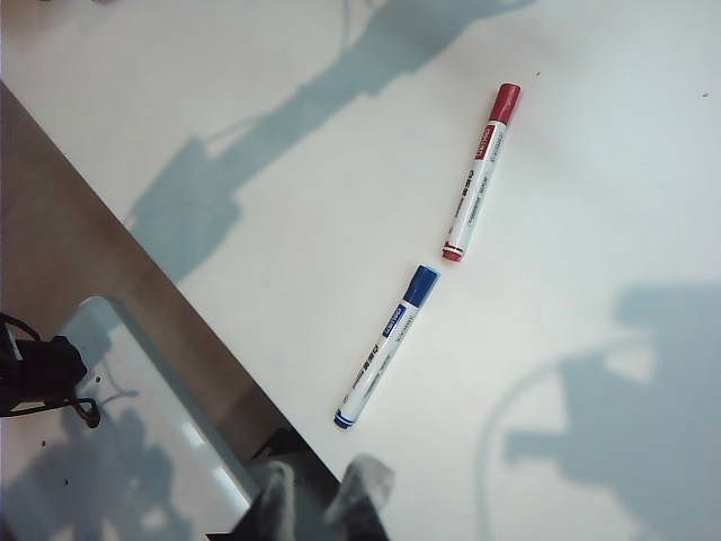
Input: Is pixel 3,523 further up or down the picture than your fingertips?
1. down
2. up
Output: 1.
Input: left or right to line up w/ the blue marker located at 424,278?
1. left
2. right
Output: 2.
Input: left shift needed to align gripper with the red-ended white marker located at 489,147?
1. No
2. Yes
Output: 1.
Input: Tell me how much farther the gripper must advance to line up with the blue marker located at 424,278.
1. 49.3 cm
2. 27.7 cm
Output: 2.
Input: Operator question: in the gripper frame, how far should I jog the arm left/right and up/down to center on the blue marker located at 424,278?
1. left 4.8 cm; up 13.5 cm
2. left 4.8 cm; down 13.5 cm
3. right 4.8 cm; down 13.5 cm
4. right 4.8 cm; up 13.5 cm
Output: 3.
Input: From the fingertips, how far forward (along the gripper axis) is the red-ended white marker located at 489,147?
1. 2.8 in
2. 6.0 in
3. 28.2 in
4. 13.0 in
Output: 4.
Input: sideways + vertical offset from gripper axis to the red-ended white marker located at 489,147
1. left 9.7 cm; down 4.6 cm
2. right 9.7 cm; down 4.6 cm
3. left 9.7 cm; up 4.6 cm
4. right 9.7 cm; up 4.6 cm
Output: 2.
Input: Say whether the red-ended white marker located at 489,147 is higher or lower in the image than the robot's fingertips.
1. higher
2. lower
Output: 1.
